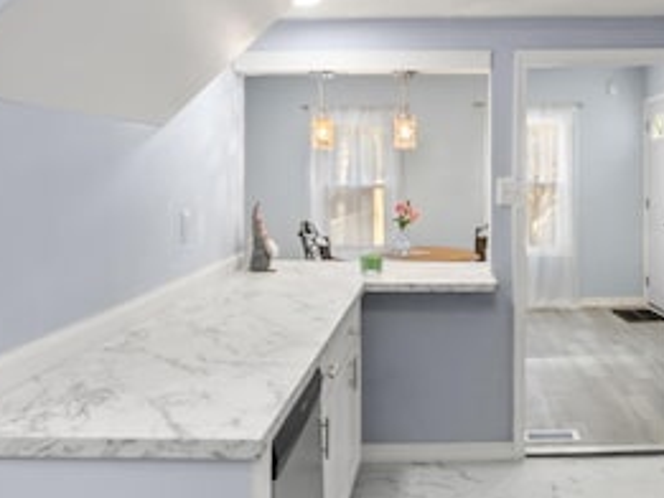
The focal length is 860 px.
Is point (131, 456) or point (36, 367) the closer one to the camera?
point (131, 456)

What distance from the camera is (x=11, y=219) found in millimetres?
2154

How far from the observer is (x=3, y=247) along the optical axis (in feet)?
6.99

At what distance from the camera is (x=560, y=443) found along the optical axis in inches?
169

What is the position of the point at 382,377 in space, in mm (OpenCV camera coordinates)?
(254, 597, 4153)

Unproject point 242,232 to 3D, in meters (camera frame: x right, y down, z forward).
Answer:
(-0.44, -0.10, 4.57)

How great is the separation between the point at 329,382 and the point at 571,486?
1.44 metres

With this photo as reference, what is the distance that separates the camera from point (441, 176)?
8.22 metres

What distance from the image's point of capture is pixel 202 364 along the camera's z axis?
2333 mm

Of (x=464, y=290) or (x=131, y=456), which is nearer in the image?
(x=131, y=456)

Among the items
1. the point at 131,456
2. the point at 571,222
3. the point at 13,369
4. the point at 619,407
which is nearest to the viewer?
the point at 131,456

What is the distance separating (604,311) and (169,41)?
620cm

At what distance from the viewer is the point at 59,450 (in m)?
1.76

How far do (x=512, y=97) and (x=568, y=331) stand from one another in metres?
3.48

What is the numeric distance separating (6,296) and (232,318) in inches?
38.9

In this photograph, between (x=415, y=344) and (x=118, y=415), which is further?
(x=415, y=344)

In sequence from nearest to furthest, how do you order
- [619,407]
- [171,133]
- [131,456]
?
1. [131,456]
2. [171,133]
3. [619,407]

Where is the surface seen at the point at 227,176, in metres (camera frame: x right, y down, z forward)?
(-0.47, -0.35, 4.15)

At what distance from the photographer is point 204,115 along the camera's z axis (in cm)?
376

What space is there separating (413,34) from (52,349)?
2.30 m

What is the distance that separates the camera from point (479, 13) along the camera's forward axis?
3738 mm

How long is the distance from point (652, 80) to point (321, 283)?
5.03 m

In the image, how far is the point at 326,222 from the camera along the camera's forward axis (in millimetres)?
8163
